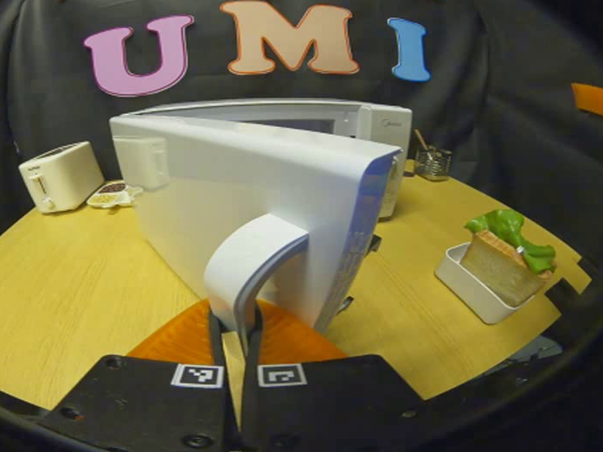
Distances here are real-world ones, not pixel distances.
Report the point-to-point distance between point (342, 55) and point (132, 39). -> ~21.1 inches
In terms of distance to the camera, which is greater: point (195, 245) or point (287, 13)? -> point (287, 13)
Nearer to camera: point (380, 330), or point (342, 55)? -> point (380, 330)
